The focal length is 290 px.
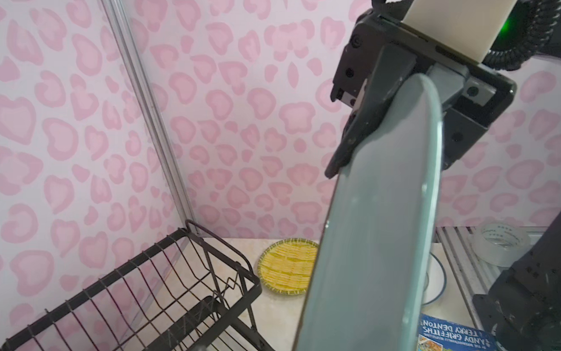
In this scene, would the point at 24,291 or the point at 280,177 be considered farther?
the point at 280,177

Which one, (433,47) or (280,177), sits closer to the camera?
(433,47)

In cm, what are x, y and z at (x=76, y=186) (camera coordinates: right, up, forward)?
(-39.9, -2.1, 54.9)

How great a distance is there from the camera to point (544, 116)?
62.4 cm

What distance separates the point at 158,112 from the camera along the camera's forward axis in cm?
76.8

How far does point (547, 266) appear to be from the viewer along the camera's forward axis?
1.306 ft

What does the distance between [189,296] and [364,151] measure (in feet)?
2.194

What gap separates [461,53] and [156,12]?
67.8 cm

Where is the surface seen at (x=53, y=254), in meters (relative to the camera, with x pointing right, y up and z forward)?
(-0.407, -0.133, 0.494)

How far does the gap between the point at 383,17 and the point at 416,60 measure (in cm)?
3.7

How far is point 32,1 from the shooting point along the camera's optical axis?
0.499m

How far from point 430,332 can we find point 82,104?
0.779 metres

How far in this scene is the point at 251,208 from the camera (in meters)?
0.866

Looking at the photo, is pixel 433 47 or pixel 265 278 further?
pixel 265 278

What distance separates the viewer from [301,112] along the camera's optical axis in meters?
0.712

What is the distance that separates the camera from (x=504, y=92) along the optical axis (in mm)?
171

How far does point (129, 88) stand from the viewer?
27.72 inches

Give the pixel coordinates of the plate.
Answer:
(367, 275)
